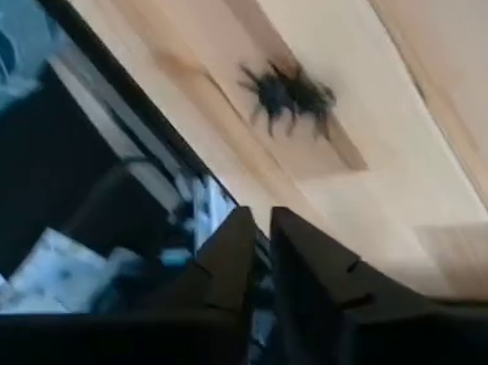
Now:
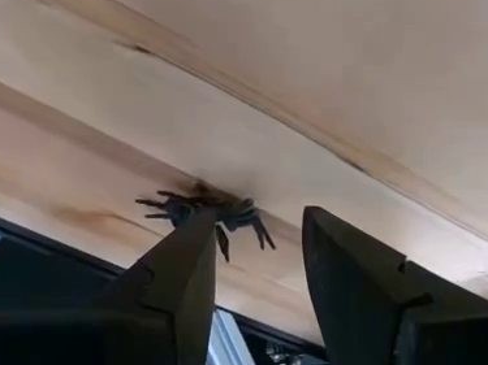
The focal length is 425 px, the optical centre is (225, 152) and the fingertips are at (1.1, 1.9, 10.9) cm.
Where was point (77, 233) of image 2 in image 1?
[162, 83]
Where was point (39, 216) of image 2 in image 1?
[144, 57]
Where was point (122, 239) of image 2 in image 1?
[197, 101]
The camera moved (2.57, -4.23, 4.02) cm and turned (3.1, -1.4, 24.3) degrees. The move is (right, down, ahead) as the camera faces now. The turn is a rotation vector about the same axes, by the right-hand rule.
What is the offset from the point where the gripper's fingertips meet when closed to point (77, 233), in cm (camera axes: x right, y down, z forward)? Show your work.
In image 1: (162, 83)
Lens distortion: small
Without the rotation = (162, 83) rotated by (-3.1, 1.4, -24.3) degrees = (155, 135)
Parallax in y = 135 - 233 = -98 px
Pixels from centre = 135 - 152 = -17 px
Depth = (focal length * move down - pixels from centre * move ahead) / parallax = (425 * (-4.23) - (-17) * 4.02) / (-98) = (-1797.75 - (-68.34)) / (-98) = -1729.41 / (-98) = 17.6 cm
Right of the camera = (x - centre x) * depth / focal length = (77 - 225) * 17.6 / 425 = -6.1 cm
Down from the camera = (y - centre y) * depth / focal length = (233 - 152) * 17.6 / 425 = 3.4 cm
From the fingertips = (right, down, depth) - fingertips = (-6.1, 3.4, 17.6) - (1.1, 1.9, 10.9) = (-7.2, 1.5, 6.7) cm
Would the fingertips close on that exact spot? no
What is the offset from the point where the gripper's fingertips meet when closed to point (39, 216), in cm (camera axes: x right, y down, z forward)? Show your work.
In image 1: (144, 57)
Lens distortion: small
Without the rotation = (144, 57) rotated by (-3.1, 1.4, -24.3) degrees = (128, 119)
Parallax in y = 119 - 216 = -97 px
Pixels from centre = 119 - 152 = -33 px
Depth = (focal length * move down - pixels from centre * move ahead) / parallax = (425 * (-4.23) - (-33) * 4.02) / (-97) = (-1797.75 - (-132.66)) / (-97) = -1665.09 / (-97) = 17.2 cm
Right of the camera = (x - centre x) * depth / focal length = (39 - 225) * 17.2 / 425 = -7.5 cm
Down from the camera = (y - centre y) * depth / focal length = (216 - 152) * 17.2 / 425 = 2.6 cm
From the fingertips = (right, down, depth) - fingertips = (-7.5, 2.6, 17.2) - (1.1, 1.9, 10.9) = (-8.6, 0.7, 6.3) cm
Would the fingertips close on that exact spot? no
